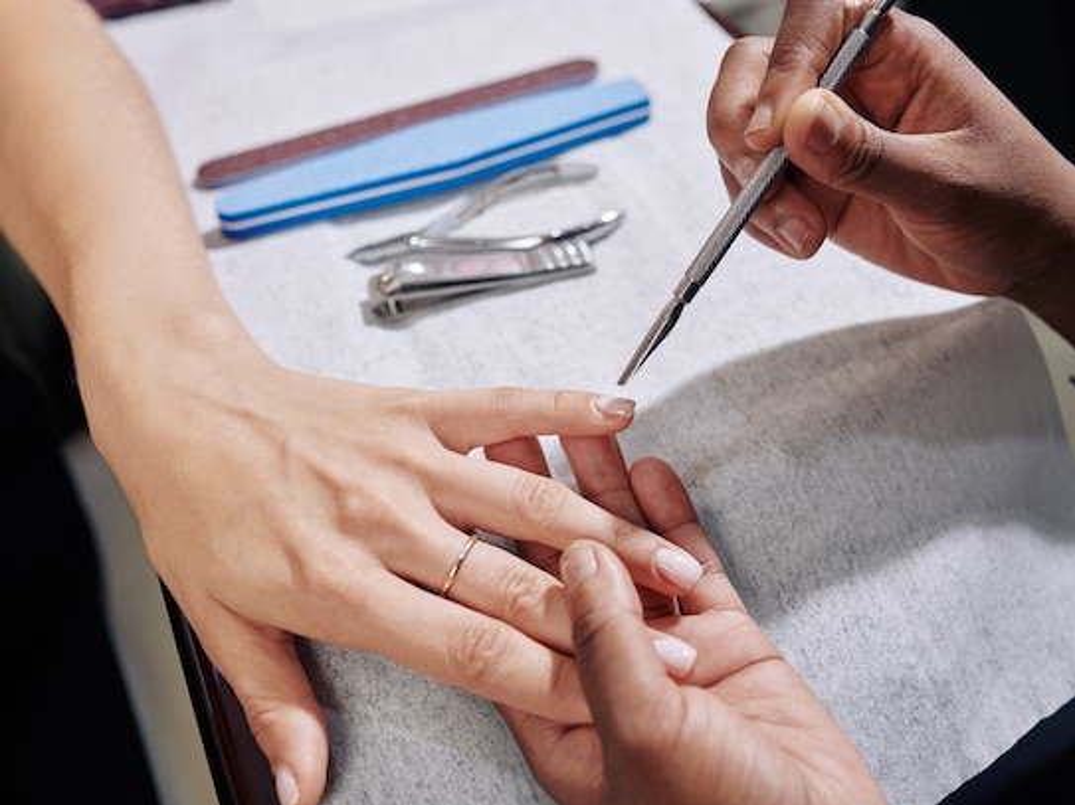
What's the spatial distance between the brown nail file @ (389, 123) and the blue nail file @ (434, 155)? 0.033 m.
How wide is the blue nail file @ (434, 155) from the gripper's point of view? 0.026 m.
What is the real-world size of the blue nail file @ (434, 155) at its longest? 0.163 m.
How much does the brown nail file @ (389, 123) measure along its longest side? 0.157 m.
